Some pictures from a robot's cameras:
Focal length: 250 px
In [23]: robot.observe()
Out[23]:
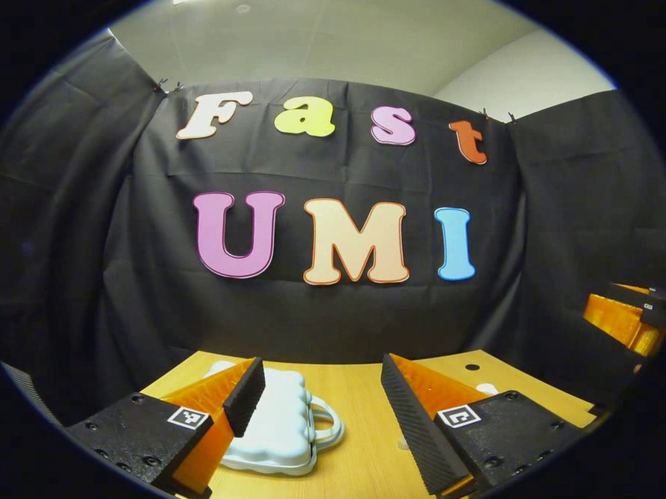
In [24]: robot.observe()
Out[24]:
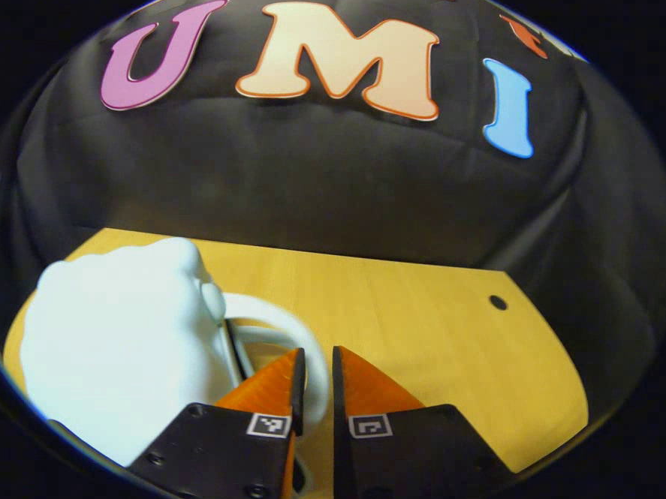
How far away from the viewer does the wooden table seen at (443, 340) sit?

0.331m

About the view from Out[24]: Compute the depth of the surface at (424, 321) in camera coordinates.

0.365m

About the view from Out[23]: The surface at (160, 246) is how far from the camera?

0.676m

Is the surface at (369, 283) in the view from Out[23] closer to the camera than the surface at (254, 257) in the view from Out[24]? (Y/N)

N

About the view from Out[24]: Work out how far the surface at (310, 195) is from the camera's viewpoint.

0.436m

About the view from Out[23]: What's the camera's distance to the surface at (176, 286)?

0.693m

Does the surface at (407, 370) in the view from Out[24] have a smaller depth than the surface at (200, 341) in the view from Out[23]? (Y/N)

Y

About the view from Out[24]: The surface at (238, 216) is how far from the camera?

0.438m

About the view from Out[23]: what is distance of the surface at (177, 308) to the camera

0.692m

